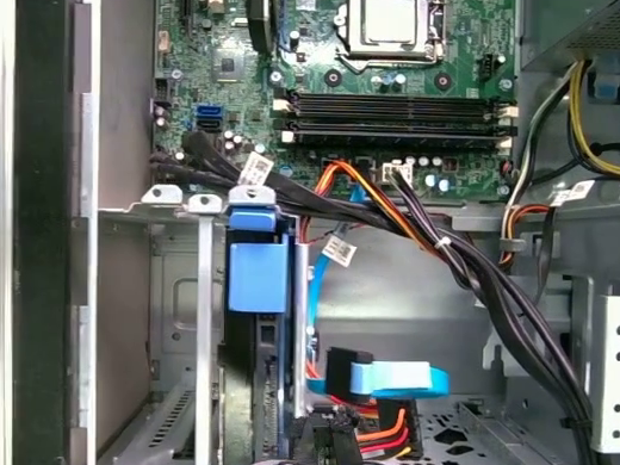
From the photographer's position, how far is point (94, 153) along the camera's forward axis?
0.169 m

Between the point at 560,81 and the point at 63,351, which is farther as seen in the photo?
the point at 560,81

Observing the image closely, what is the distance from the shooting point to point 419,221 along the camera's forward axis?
27.0 centimetres

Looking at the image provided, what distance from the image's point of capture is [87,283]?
0.165 metres

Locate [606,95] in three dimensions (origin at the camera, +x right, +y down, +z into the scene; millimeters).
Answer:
(210, -97, 343)

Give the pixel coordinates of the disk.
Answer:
(259,320)

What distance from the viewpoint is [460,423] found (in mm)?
310

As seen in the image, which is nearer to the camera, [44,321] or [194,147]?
[44,321]

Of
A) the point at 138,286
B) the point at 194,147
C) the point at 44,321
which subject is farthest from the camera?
the point at 138,286

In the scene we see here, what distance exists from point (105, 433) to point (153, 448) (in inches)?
0.94

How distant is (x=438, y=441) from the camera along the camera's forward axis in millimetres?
282

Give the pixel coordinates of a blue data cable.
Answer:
[389,380]

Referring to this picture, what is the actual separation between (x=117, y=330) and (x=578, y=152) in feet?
0.972

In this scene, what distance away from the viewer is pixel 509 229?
1.000ft

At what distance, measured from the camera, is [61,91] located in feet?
0.521

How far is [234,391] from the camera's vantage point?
0.597ft

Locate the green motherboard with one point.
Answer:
[389, 68]

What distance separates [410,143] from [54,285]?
23.1 centimetres

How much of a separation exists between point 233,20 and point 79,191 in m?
0.203

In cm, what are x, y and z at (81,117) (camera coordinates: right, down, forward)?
(-8.1, -4.1, 16.6)
